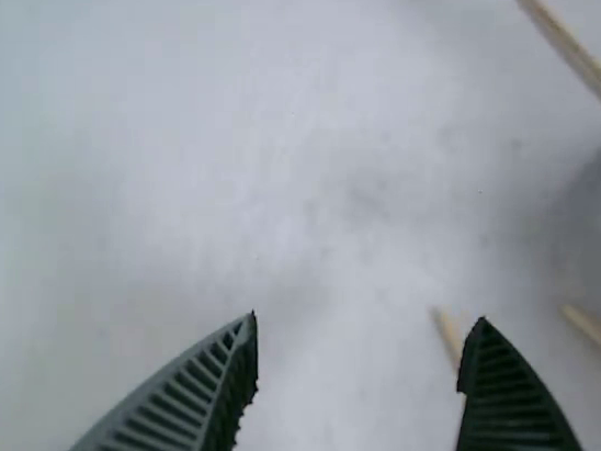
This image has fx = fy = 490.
What depth does the camera see pixel 4,289 at (inches)? Roughly is fine. Tell me briefly.
Answer: Approximately 8 inches.
What depth does the camera see pixel 520,406 at (inches)? Roughly is fine. Tell me briefly.
Answer: Approximately 4 inches.
What depth does the camera see pixel 360,126 at (inches)? Roughly is fine. Tell me briefly.
Answer: Approximately 9 inches.
What depth does the camera see pixel 210,161 at (inches)? Roughly is fine. Tell me briefly.
Answer: Approximately 9 inches.
What depth does the camera see pixel 439,51 at (inches)? Roughly is fine. Tell me briefly.
Answer: Approximately 10 inches.
